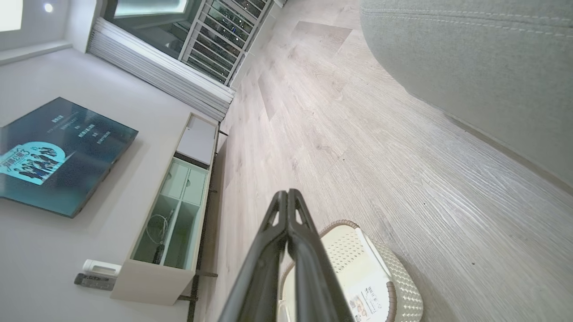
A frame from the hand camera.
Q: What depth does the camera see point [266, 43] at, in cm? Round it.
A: 335 cm
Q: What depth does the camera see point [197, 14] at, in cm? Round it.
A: 372 cm
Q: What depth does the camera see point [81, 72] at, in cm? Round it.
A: 277 cm
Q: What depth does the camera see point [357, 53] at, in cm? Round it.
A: 103 cm
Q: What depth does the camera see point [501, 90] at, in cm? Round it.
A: 21 cm
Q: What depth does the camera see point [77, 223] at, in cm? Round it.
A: 142 cm
